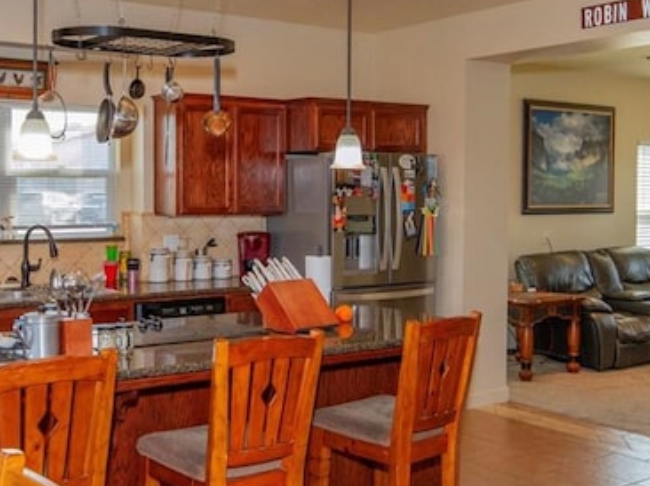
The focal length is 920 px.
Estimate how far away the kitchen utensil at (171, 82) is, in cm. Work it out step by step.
Endpoints: (166, 64), (178, 101)
Real size ~ 16.5 cm
Size in pixels = sqrt((178 - 166)**2 + (101 - 64)**2) = 39 px
Depth = focal length * real size / size in pixels = 920 * 16.5 / 39 = 389.2 cm
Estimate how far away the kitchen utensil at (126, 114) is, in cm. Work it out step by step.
Endpoints: (125, 95), (119, 139)
Real size ~ 17.6 cm
Size in pixels = sqrt((125 - 119)**2 + (139 - 95)**2) = 44 px
Depth = focal length * real size / size in pixels = 920 * 17.6 / 44 = 368.0 cm
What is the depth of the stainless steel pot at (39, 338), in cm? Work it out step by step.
Endpoints: (37, 311), (37, 359)
Real size ~ 15.6 cm
Size in pixels = 359 - 311 = 48 px
Depth = focal length * real size / size in pixels = 920 * 15.6 / 48 = 299.0 cm
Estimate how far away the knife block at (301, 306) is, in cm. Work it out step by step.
Endpoints: (257, 308), (333, 308)
Real size ~ 30.7 cm
Size in pixels = 333 - 257 = 76 px
Depth = focal length * real size / size in pixels = 920 * 30.7 / 76 = 371.6 cm
